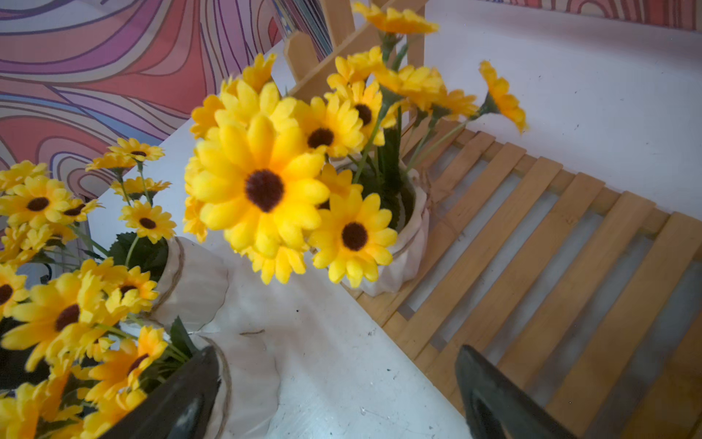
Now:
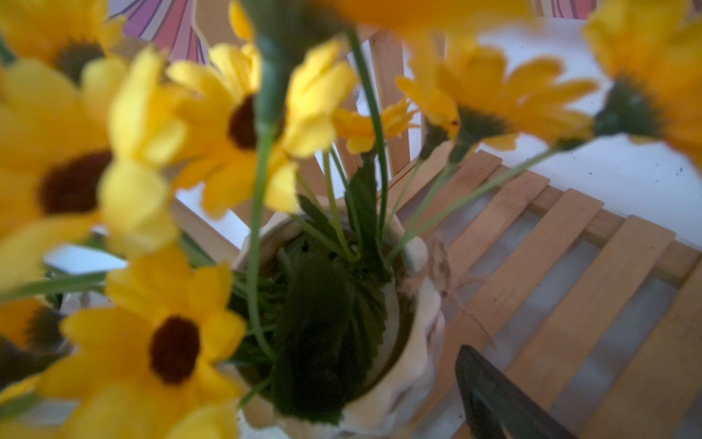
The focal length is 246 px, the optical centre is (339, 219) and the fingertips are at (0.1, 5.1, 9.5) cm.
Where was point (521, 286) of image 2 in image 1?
[475, 205]
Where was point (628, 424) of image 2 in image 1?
[525, 266]
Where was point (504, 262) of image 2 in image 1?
[465, 192]
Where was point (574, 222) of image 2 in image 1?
[508, 163]
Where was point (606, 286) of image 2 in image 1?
[522, 200]
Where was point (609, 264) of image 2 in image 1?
[525, 187]
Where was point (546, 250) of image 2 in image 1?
[491, 182]
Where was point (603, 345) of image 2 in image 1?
[516, 232]
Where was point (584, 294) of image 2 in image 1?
[509, 206]
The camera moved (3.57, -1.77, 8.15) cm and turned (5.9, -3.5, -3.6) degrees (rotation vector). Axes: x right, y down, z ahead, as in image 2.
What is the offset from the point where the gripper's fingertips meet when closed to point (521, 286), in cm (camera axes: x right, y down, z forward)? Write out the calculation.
Same point in image 1: (475, 205)
Lens distortion: small, but non-square pixels can throw off triangulation
Depth by eye ≈ 15.0 cm
Right of the camera ≈ 11.2 cm
Down from the camera ≈ 3.8 cm
From the fingertips = (right, down, depth) - fingertips = (11.2, 3.8, 15.0) - (0.1, 5.1, 9.5) = (11.1, -1.3, 5.5) cm
Between the fingers? no
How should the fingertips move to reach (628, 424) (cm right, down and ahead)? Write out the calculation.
Same point in image 1: (525, 266)
Lens distortion: small
Without the rotation = (525, 266) rotated by (-5.9, 3.5, 3.6) degrees = (551, 309)
Disparity in y = 309 - 424 = -115 px
Pixels from centre = 309 - 219 = 90 px
Depth = (focal length * move down - pixels from centre * move ahead) / disparity = (246 * (-1.77) - 90 * 8.15) / (-115) = (-435.42 - 733.5) / (-115) = -1168.92 / (-115) = 10.2 cm
Right of the camera ≈ 12.0 cm
Down from the camera ≈ 8.0 cm
From the fingertips = (right, down, depth) - fingertips = (12.0, 8.0, 10.2) - (0.1, 5.1, 9.5) = (11.9, 2.9, 0.7) cm
Between the fingers? no
